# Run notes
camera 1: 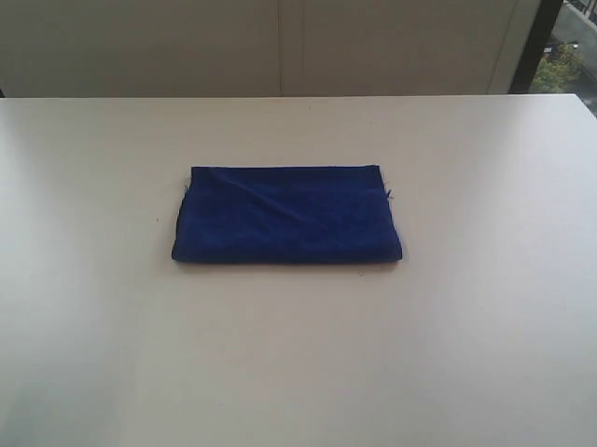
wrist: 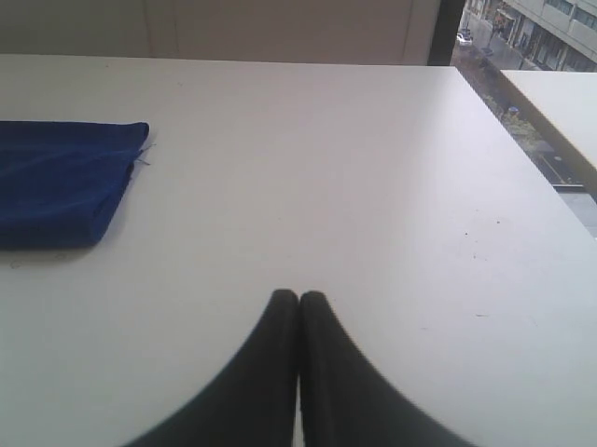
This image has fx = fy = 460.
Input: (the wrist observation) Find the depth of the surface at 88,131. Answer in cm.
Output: 48.9 centimetres
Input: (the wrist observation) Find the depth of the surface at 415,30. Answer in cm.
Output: 79.4 centimetres
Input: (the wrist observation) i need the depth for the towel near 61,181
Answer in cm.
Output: 41.5 centimetres
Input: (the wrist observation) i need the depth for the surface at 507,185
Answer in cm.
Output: 44.5 centimetres
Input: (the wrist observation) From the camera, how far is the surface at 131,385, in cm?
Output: 26.9 centimetres
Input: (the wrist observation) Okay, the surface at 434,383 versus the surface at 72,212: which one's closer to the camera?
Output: the surface at 434,383
